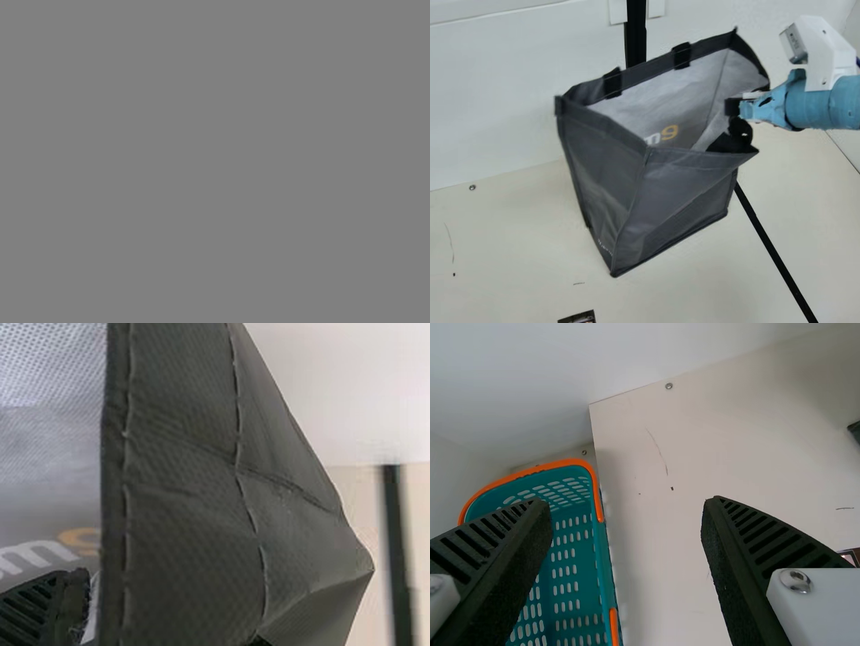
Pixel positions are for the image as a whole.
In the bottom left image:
Input: What's the depth to pixel <411, 404>?
Output: 44 centimeters.
Input: What's the depth to pixel <412, 434>?
Output: 47 centimeters.
Input: What distance separates pixel <358, 410> from the camera?
Output: 44 centimeters.
Input: What's the distance from my viewpoint to pixel <361, 521>?
Output: 49 centimeters.
Input: Depth reading at pixel <411, 389>?
Output: 42 centimeters.
Input: How long would a straight line from pixel <358, 410> to pixel <412, 434> be?
Output: 6 centimeters.
Input: Where along the depth axis is pixel <334, 393>, counting from the camera?
Output: 43 centimeters.
Input: Say the depth of pixel <351, 439>.
Output: 48 centimeters.
